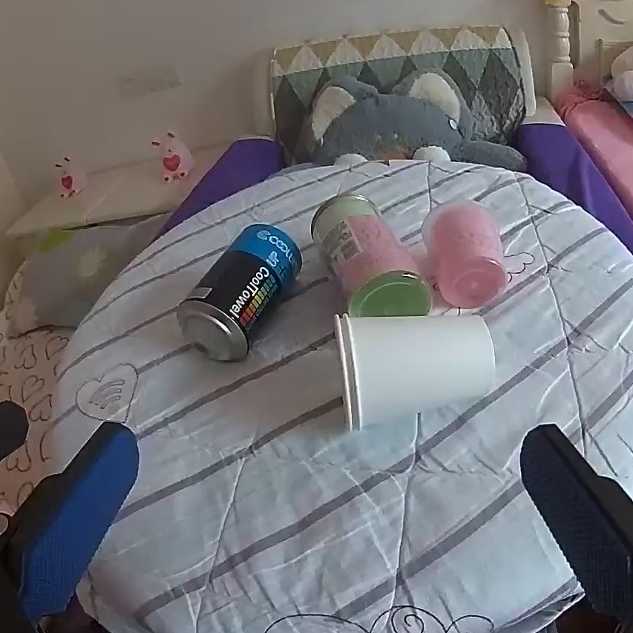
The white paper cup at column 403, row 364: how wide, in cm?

5.6

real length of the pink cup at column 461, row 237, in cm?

8.6

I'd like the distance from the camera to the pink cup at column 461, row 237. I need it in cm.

34.2

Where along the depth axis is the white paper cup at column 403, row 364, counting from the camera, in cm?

25.7

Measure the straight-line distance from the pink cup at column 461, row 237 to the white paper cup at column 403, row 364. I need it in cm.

13.5

